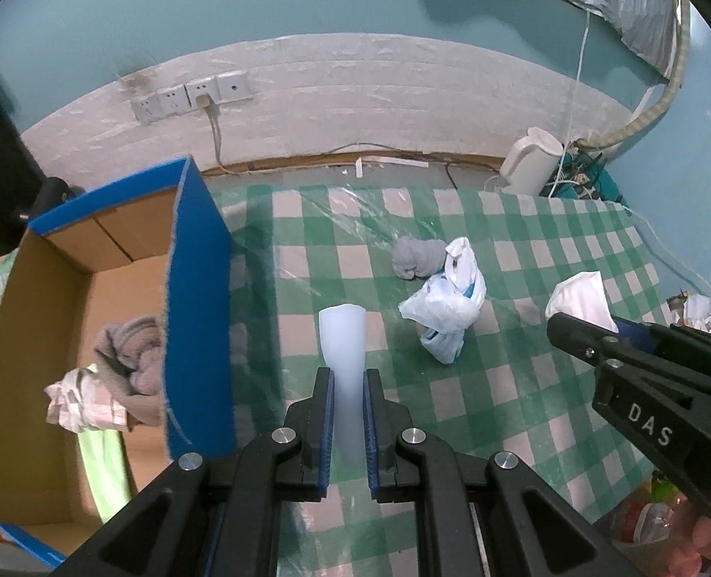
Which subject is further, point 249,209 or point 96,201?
point 249,209

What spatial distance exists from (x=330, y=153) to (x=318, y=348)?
0.762 meters

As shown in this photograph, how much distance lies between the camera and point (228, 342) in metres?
0.237

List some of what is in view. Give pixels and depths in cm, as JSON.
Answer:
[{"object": "white brick wall", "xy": [346, 88], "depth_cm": 65.6}]

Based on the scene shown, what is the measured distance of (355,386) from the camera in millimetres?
119

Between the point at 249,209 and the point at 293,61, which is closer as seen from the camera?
the point at 249,209

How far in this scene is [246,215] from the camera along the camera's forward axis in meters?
0.295

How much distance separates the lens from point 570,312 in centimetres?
13.5

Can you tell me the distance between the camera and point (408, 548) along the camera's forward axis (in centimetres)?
17.1

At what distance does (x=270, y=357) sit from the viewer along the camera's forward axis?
0.229 m

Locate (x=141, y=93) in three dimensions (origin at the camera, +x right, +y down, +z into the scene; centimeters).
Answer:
(-54.9, -52.0, 52.1)

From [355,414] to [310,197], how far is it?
241mm

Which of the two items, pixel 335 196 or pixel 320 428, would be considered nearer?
pixel 320 428

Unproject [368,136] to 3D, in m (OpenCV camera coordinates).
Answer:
(0.041, -0.444, 0.807)

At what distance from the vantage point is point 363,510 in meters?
0.185

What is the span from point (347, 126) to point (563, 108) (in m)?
0.711

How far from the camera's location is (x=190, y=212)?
0.599ft

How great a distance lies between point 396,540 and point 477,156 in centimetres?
102.8
